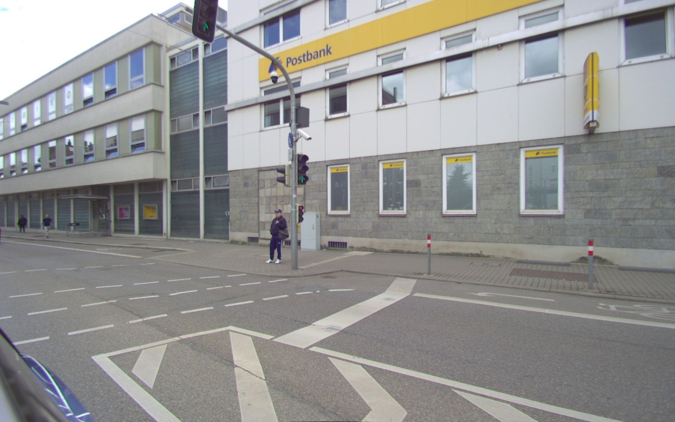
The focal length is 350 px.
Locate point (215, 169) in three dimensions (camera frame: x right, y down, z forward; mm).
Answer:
(-6430, -2146, 19332)

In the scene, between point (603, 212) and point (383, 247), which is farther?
point (383, 247)

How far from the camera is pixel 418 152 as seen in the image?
1186cm

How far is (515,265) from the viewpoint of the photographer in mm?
9568

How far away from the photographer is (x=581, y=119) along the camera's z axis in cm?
940

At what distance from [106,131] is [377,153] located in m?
21.2

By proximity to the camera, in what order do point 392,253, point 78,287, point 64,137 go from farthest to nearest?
point 64,137 → point 392,253 → point 78,287

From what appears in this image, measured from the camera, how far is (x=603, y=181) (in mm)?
9179

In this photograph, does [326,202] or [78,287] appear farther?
[326,202]

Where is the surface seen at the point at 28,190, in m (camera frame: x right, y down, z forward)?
(-27.91, -1.78, 32.24)

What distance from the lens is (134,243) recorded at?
2035 cm

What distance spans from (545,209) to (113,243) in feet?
72.2

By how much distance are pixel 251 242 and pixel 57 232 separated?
24688mm

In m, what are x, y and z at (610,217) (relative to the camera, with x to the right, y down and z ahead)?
(7.20, 0.19, 9.07)

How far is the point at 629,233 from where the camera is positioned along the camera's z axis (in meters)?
8.84

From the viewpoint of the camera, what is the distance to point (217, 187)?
755 inches

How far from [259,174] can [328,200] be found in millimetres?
3947

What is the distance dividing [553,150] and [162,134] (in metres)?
20.4

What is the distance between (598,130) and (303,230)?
9.96 m

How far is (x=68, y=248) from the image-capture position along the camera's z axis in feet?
61.1

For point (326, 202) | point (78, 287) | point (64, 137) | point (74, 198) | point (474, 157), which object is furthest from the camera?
point (64, 137)

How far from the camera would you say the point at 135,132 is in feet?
76.9

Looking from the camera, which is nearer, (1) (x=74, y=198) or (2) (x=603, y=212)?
(2) (x=603, y=212)
